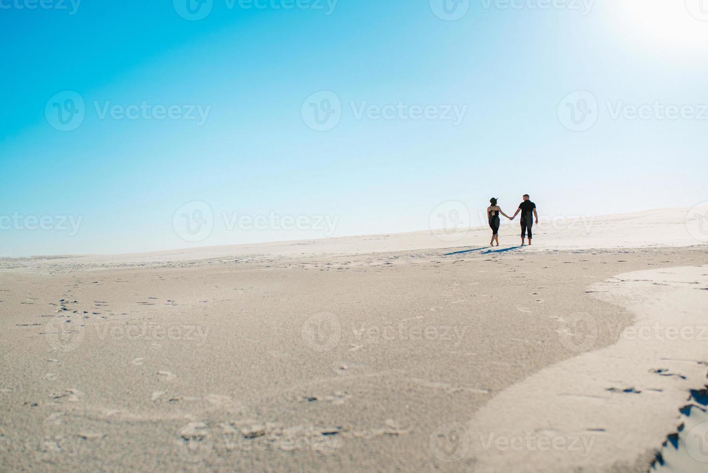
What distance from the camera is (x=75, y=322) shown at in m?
4.23

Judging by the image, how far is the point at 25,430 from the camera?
2.02m

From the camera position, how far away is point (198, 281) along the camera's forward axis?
7.43m

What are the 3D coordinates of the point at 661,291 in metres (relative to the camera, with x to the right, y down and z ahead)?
(3.41, 0.61, 4.39)

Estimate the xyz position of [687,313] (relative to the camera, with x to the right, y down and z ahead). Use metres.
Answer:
(2.96, 0.68, 3.53)

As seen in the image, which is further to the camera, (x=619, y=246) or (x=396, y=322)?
(x=619, y=246)

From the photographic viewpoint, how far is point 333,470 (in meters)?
1.60

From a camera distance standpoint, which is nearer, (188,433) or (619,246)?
(188,433)

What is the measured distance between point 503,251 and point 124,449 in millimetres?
10143

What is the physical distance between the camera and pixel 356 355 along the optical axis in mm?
2832

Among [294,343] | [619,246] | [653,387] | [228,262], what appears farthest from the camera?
[228,262]

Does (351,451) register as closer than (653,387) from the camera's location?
Yes

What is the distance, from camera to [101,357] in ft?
9.99

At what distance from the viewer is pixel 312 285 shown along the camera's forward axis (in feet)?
20.3

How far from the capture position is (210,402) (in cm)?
223

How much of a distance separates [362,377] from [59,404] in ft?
5.77

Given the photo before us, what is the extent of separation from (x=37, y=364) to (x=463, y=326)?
10.9 ft

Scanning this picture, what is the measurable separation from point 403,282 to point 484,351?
3170mm

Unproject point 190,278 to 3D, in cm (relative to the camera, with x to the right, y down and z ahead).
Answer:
(-329, 85, 800)

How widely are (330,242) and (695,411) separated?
2224 cm

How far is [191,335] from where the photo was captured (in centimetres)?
353

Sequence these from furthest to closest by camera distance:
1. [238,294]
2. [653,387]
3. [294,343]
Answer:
[238,294] > [294,343] > [653,387]

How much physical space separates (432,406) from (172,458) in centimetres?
125
